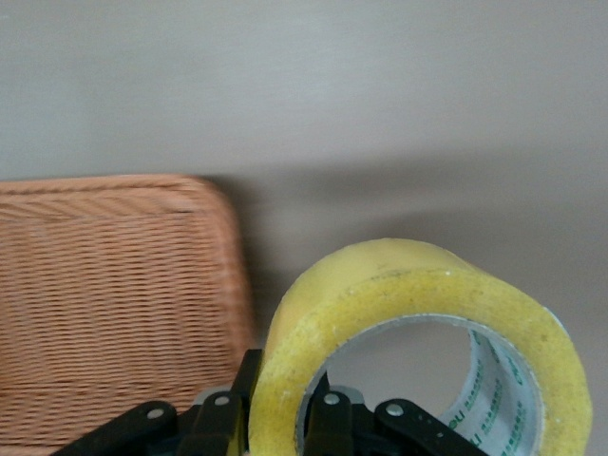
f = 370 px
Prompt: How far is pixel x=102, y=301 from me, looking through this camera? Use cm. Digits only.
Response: 33.4

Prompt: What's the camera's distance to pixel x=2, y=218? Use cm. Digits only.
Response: 30.5

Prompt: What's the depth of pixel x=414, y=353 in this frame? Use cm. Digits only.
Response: 32.5

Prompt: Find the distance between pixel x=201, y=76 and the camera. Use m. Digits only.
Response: 0.270

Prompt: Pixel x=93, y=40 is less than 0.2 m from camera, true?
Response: No

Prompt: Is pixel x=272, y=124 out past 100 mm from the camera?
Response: Yes

